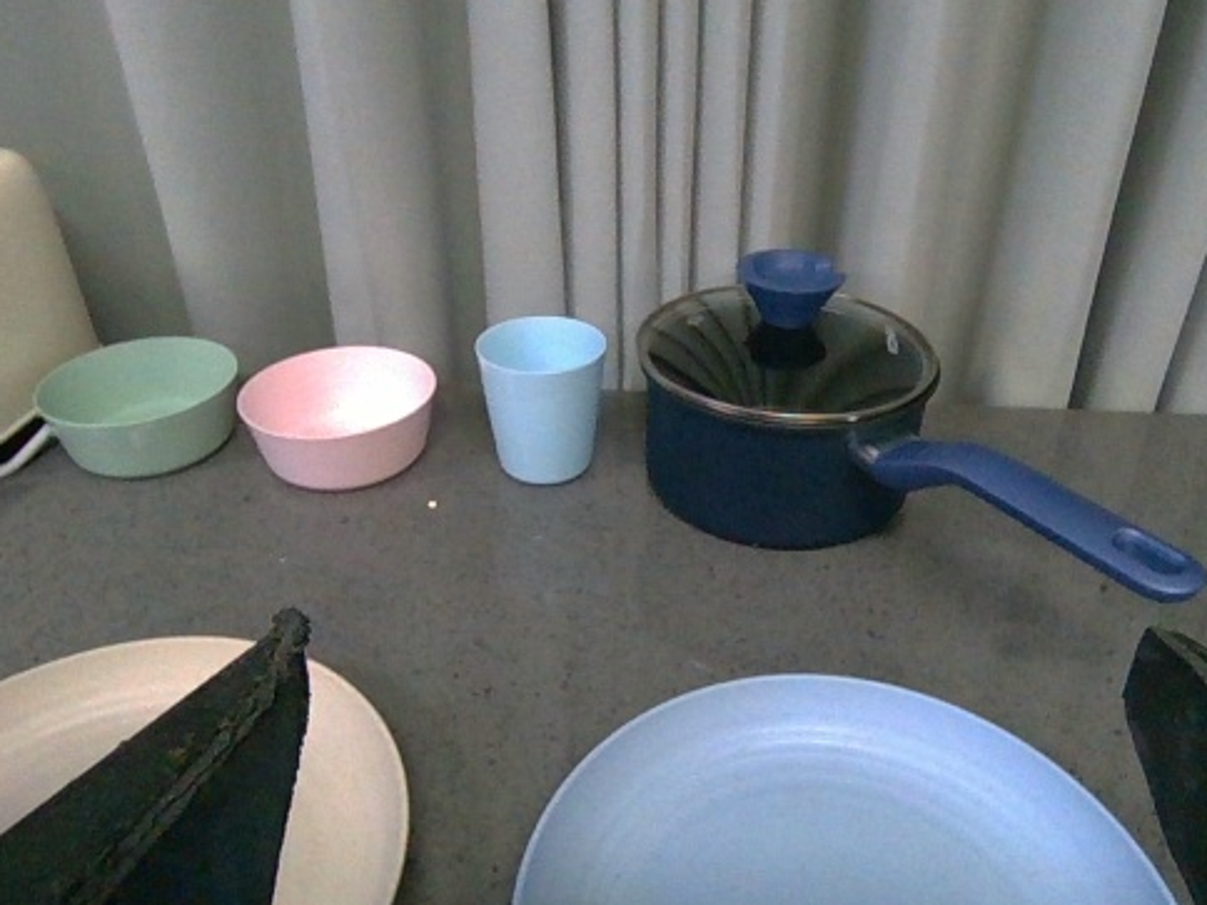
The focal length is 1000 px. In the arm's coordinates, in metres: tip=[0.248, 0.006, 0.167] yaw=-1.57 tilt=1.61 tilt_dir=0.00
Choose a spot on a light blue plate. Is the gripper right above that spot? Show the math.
Light blue plate: pixel (821, 848)
Going straight down, the gripper lands: below the image
Offset right in the image ≈ 0.060 m
Offset up in the image ≈ 0.184 m
Image right, in the arm's axes = (cos(yaw), sin(yaw)) = (cos(-1.57), sin(-1.57)) = (0.001, -1.000)
Image up, in the arm's axes = (-sin(yaw), cos(yaw)) = (1.000, 0.001)
Move = offset right × image right + offset up × image up = 0.060 × (0.001, -1.000) + 0.184 × (1.000, 0.001) = (0.184, -0.060) m
Target = tip + move = (0.248, 0.006) + (0.184, -0.060) = (0.432, -0.054) m
Length of the move = √(0.184² + (-0.060)²) = 0.194 m
Lined up (within 0.02 m)? 0.194 ≥ 0.02, so no
